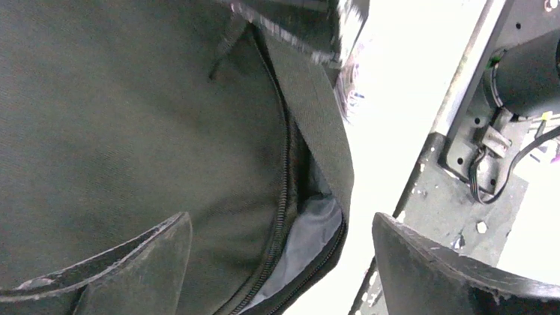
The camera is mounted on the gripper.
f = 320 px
Which way is the bag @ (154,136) from the fingertips, left or right, and how far? Use a full sentence. Centering the tool tip on the bag calls for a sideways translation of 0.07 metres to the left.
How far forward along the gripper's pointing direction does the bag sit relative to the gripper's fingertips? Use a full sentence. The axial distance from the jaws to the bag is 0.06 metres.
